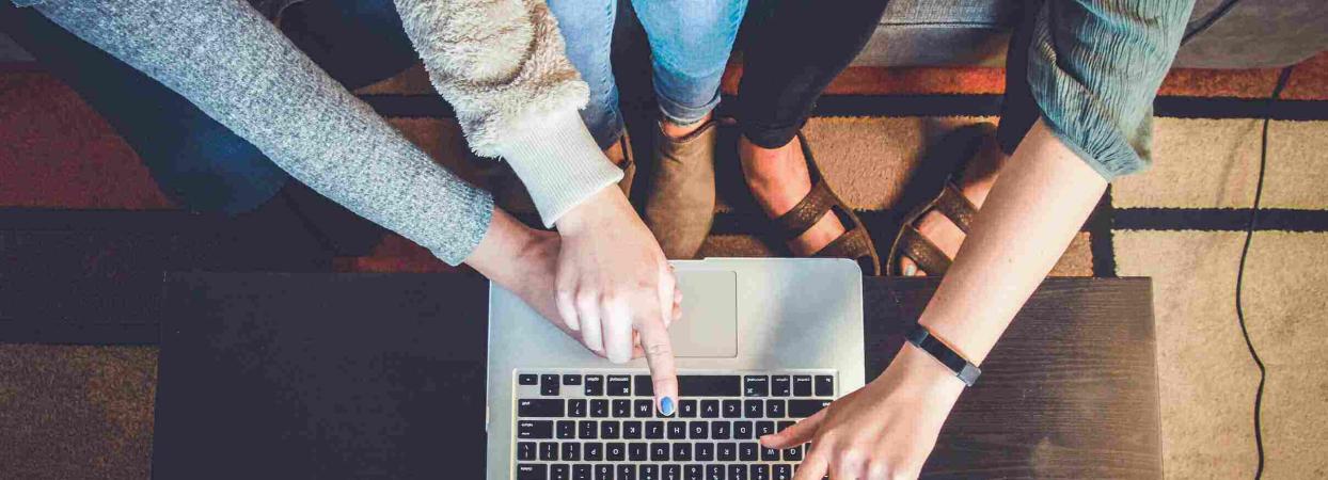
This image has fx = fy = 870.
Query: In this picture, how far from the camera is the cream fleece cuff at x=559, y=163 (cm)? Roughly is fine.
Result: 64 cm from the camera.
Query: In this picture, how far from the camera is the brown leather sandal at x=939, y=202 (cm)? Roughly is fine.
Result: 107 cm from the camera.
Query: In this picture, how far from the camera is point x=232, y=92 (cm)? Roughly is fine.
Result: 61 cm from the camera.
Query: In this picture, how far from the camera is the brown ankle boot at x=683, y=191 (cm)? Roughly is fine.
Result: 104 cm from the camera.
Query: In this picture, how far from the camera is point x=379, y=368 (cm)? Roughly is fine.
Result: 71 cm from the camera.
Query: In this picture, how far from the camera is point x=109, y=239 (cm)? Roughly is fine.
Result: 116 cm from the camera.
